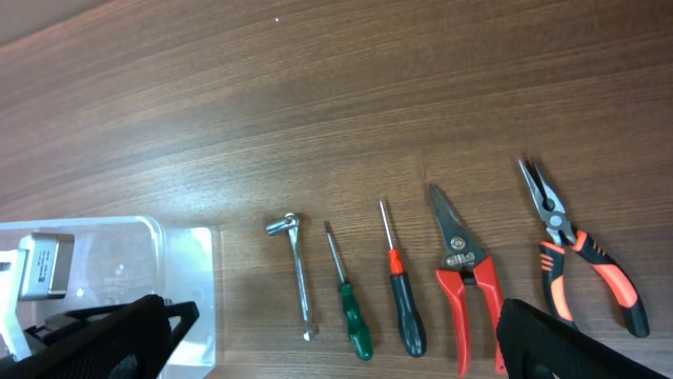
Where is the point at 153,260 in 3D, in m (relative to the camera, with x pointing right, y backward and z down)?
(-0.218, -0.411, 0.087)

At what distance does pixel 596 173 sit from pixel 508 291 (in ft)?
0.42

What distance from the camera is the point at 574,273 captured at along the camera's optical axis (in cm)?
29.1

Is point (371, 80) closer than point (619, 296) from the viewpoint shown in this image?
No

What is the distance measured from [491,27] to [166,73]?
0.38m

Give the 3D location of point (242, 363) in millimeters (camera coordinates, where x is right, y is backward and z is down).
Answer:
(-99, -370, 191)

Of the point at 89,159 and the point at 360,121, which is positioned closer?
the point at 360,121

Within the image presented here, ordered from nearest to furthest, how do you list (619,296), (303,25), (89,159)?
(619,296)
(303,25)
(89,159)

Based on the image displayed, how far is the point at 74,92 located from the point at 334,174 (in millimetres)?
395

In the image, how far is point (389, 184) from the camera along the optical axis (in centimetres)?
34.0

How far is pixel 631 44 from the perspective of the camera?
292 millimetres

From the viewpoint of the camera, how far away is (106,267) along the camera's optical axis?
0.43 metres

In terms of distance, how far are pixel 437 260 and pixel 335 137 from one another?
0.16 meters

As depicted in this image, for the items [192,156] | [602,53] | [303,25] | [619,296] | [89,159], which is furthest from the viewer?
[89,159]

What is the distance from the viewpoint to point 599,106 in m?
0.29

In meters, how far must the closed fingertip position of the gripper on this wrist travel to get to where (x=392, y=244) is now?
0.25

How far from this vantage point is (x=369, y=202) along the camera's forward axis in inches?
13.55

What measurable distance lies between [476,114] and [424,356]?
0.766 feet

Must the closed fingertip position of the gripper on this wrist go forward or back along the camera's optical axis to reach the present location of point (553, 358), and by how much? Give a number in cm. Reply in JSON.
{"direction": "back", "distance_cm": 2.2}

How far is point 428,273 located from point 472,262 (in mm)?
42

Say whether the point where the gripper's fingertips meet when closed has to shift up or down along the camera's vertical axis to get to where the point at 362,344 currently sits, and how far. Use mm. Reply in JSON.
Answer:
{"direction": "down", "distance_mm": 111}

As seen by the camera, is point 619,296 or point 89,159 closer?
point 619,296

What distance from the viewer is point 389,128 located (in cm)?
34.4

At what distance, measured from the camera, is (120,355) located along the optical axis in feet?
0.24

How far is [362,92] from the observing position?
354 millimetres

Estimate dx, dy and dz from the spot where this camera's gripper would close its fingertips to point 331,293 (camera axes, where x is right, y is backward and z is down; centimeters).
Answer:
(-0.1, -25.3, 7.2)

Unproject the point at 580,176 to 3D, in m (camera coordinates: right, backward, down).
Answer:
(0.216, -0.295, -0.011)
